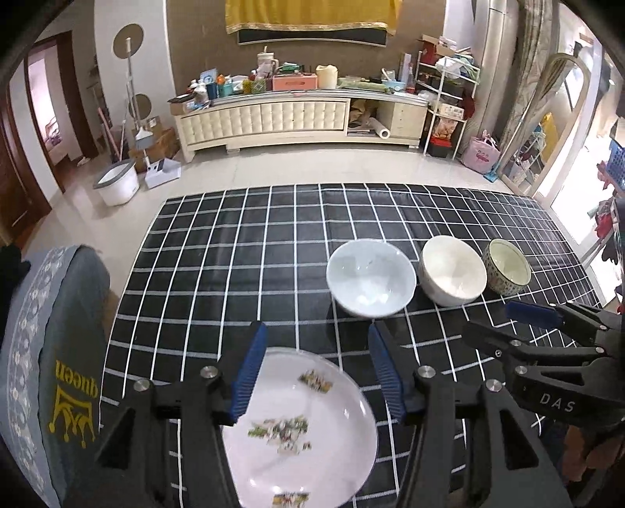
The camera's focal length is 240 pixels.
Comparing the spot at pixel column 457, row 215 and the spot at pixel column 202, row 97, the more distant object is the spot at pixel column 202, row 97.
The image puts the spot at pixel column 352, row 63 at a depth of 127.6 cm.
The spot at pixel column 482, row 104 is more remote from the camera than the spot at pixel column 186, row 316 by 87.0 cm.
